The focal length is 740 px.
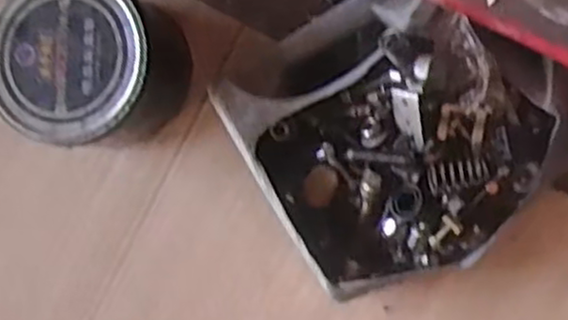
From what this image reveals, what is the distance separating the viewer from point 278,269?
28.49 inches

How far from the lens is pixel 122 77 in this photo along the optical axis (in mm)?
617

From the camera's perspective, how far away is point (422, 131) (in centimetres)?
61.5

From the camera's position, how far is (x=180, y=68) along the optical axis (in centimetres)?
72.0

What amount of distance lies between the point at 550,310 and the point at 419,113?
236 millimetres

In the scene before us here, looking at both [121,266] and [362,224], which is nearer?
[362,224]

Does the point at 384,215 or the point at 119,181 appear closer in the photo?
the point at 384,215

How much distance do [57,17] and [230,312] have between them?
0.33 meters

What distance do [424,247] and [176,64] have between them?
0.29 metres

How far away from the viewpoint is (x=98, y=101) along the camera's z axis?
625mm

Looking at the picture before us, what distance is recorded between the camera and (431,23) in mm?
610

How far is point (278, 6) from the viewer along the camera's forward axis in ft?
2.37

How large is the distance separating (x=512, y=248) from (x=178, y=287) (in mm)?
332

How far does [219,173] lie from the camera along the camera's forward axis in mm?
719

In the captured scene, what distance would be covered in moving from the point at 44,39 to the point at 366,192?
302 millimetres

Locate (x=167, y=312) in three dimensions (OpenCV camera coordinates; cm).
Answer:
(-11.9, 15.5, 76.3)

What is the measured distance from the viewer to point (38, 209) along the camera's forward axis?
0.75 m

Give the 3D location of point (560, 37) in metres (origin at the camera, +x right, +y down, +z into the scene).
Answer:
(0.211, -0.094, 0.558)

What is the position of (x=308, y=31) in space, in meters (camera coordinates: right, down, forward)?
(0.022, -0.113, 0.652)

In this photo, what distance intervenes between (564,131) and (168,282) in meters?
0.41

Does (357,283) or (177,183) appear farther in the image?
(177,183)
